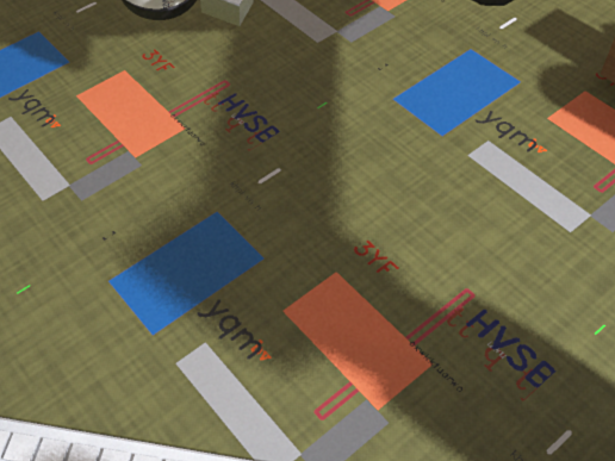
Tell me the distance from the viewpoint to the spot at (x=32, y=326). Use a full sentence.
The camera is separated from the spot at (x=32, y=326) by 51.0 cm.

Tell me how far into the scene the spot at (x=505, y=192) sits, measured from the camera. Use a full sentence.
The distance from the camera to the spot at (x=505, y=192) is 57.9 cm.

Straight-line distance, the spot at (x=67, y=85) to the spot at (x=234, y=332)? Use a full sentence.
Between the spot at (x=67, y=85) and the spot at (x=234, y=332), the distance is 29.1 cm.

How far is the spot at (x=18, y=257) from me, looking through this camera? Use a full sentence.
The camera is separated from the spot at (x=18, y=257) by 54.4 cm.

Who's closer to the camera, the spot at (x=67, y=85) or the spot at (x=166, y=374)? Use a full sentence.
Of the spot at (x=166, y=374) and the spot at (x=67, y=85), the one nearer the lens is the spot at (x=166, y=374).

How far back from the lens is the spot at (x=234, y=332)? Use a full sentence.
In this image, the depth of the spot at (x=234, y=332) is roughly 50.7 cm.

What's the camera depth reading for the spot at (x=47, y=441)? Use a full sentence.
The spot at (x=47, y=441) appears at a camera distance of 44.5 cm.

